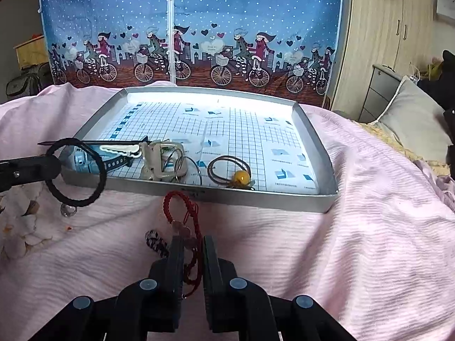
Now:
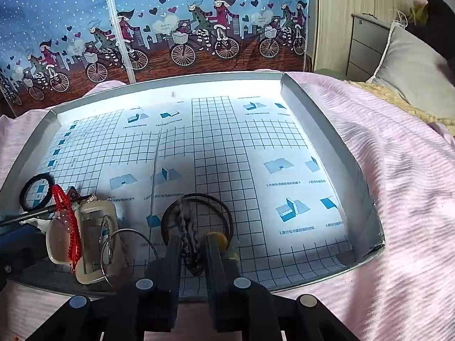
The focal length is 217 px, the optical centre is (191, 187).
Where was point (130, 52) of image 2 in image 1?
[177, 62]
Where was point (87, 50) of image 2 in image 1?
[140, 51]
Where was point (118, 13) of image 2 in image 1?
[175, 26]
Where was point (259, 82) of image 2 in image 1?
[278, 105]
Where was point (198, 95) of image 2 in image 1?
[235, 105]
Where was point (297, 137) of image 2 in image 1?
[295, 141]
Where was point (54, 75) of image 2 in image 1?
[105, 64]
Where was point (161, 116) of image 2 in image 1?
[209, 112]
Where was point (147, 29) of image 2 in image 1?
[196, 46]
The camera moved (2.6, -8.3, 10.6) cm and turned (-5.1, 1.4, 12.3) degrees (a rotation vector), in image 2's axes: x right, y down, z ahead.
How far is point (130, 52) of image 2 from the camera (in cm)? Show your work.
Match in image 1: (177, 62)
Lens distortion: too large to triangulate
Depth ≈ 70.2 cm
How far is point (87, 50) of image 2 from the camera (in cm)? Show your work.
Match in image 1: (140, 51)
Lens distortion: too large to triangulate
Depth ≈ 66.9 cm
